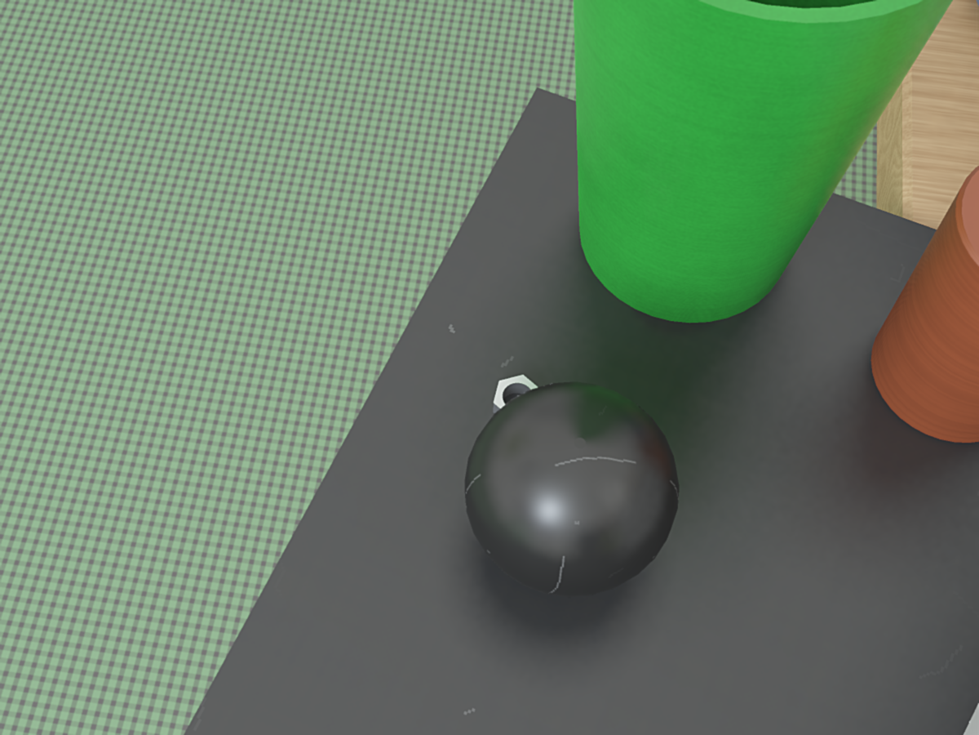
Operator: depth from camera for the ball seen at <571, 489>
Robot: 24.3 cm.
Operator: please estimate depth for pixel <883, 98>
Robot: 23.8 cm.
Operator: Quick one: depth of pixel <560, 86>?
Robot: 111.8 cm.
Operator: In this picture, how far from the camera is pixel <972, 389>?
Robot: 27.4 cm.
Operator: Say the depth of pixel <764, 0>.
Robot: 28.5 cm.
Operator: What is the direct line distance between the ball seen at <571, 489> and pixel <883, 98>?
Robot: 9.1 cm.
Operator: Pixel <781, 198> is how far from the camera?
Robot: 25.7 cm.
